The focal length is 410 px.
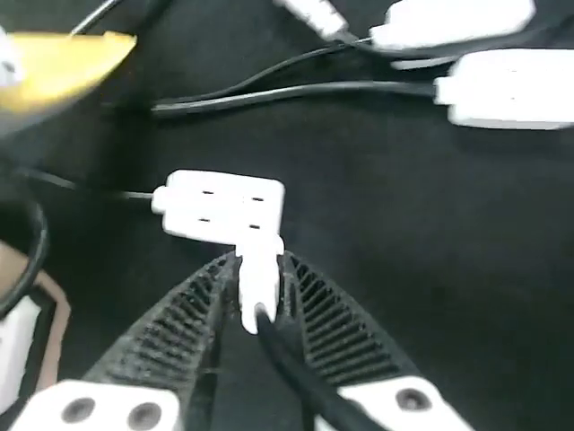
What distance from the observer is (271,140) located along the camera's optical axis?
0.19 metres

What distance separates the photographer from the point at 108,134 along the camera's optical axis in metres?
0.20

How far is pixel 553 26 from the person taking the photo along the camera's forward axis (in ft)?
0.61

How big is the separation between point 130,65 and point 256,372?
0.520 ft

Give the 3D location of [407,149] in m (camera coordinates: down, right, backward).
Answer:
(-0.028, 0.059, -0.190)

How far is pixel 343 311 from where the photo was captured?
0.10 meters

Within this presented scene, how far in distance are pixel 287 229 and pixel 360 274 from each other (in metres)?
0.04

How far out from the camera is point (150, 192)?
0.20 m

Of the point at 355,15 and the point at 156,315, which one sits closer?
the point at 156,315

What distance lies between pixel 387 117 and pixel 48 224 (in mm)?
170

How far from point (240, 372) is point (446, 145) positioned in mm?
144

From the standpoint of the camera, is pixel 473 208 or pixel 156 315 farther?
pixel 473 208

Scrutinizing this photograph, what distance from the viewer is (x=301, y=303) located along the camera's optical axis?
107 millimetres

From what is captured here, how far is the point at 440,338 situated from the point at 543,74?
123mm

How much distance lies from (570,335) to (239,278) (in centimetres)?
16.4

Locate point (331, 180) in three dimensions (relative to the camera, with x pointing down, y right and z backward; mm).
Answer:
(-14, 23, -192)

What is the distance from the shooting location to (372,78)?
0.19m

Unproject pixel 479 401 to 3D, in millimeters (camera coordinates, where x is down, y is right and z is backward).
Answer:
(89, 92, -190)

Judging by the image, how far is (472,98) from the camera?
0.571 ft

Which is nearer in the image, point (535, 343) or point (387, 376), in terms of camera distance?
point (387, 376)

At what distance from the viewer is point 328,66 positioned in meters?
0.19
